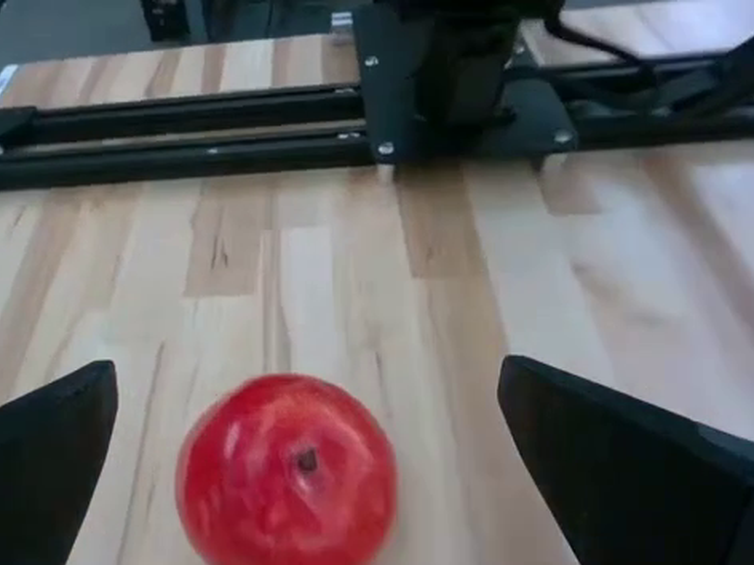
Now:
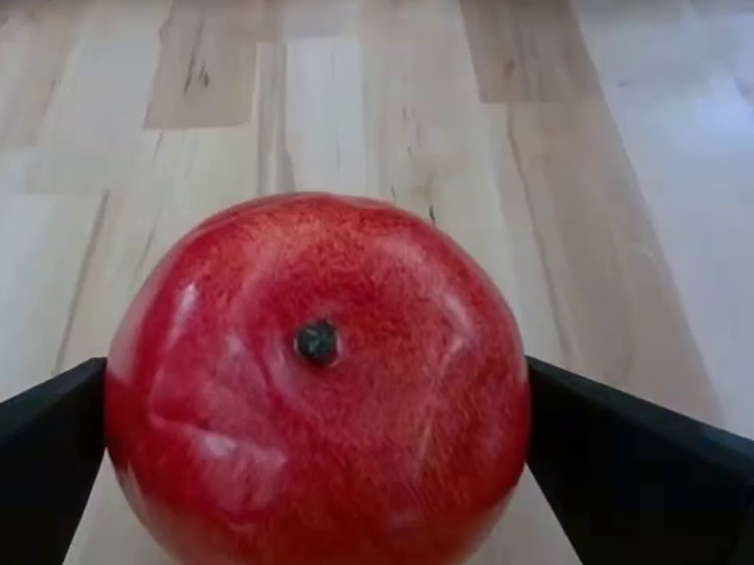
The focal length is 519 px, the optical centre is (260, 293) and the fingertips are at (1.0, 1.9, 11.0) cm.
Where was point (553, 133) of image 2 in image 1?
[456, 300]
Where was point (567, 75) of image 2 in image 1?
[467, 259]
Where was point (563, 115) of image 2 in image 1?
[463, 287]
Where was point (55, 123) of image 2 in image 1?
[121, 291]
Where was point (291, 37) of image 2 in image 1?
[284, 227]
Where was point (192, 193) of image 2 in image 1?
[220, 343]
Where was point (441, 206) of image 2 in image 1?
[385, 356]
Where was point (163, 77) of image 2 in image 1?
[195, 256]
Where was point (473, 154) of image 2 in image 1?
[406, 317]
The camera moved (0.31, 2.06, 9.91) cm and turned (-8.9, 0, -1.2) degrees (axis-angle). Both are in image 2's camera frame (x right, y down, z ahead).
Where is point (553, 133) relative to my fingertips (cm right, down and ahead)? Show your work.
Match in image 1: (456, 300)
Lens distortion: small
With the camera's turn undone = (456, 300) rotated by (8.9, 0, 1.2) degrees = (459, 223)
Disparity in x = 459 − 553 = -94 px
Pixels from centre = 459 − 260 = 199 px
Depth = (focal length × move right − pixels from centre × move ahead) ÷ disparity = (519 × 0.31 − 199 × 9.91) ÷ (-94) = (160.89 − 1972.09) ÷ (-94) = -1811.2 ÷ (-94) = 19.3 cm
Right of the camera = (x − centre x) × depth ÷ focal length = (553 − 260) × 19.3 ÷ 519 = 10.9 cm
Down from the camera = (y − centre y) × depth ÷ focal length = (133 − 293) × 19.3 ÷ 519 = -5.9 cm
From the fingertips = (right, down, depth) − fingertips = (10.9, -5.9, 19.3) − (1.0, 1.9, 11.0) = (9.9, -7.8, 8.3) cm
Between the fingers? no
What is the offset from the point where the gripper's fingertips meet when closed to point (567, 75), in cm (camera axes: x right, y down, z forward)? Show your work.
Match in image 1: (467, 259)
Lens distortion: small
With the camera's turn undone = (467, 259) rotated by (8.9, 0, 1.2) degrees = (473, 181)
Disparity in y = 181 − 75 = 106 px
Pixels from centre = 181 − 293 = -112 px
Depth = (focal length × move down − pixels from centre × move ahead) ÷ disparity = (519 × 2.06 − (-112) × 9.91) ÷ 106 = (1069.14 − (-1109.92)) ÷ 106 = 2179.06 ÷ 106 = 20.6 cm
Right of the camera ≈ 12.4 cm
Down from the camera ≈ -8.8 cm
From the fingertips = (right, down, depth) − fingertips = (12.4, -8.8, 20.6) − (1.0, 1.9, 11.0) = (11.4, -10.7, 9.6) cm
Between the fingers? no
